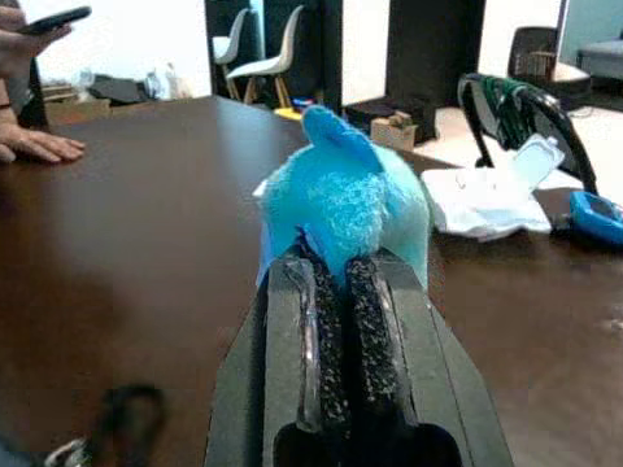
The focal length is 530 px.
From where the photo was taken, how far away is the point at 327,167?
0.111m

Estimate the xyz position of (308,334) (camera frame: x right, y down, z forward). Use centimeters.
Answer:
(-0.1, 1.4, 7.6)

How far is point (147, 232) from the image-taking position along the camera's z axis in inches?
21.03

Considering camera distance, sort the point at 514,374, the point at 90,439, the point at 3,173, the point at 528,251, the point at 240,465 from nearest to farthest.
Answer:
the point at 240,465 < the point at 90,439 < the point at 514,374 < the point at 528,251 < the point at 3,173

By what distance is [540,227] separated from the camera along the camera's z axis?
480mm

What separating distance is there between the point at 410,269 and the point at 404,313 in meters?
0.012

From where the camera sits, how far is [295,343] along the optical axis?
2.92 inches

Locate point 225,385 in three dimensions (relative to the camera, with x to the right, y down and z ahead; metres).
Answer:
(-0.012, 0.020, 0.072)

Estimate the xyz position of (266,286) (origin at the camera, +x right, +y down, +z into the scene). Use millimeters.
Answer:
(-7, 8, 85)

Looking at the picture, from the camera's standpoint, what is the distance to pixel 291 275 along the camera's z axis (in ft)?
0.286

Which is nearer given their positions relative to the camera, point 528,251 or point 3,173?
point 528,251

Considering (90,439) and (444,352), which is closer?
(444,352)

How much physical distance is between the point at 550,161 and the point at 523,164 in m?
0.027

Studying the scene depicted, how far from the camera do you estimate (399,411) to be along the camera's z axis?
6.9cm

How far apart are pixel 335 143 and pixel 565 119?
0.934 metres

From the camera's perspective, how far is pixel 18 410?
30.0 cm

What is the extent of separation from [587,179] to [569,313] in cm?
58.6

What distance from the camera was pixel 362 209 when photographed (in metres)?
0.103

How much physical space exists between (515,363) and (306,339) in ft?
1.034

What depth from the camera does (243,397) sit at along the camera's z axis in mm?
69

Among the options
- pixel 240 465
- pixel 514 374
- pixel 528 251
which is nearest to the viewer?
pixel 240 465

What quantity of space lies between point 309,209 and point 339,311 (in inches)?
1.05
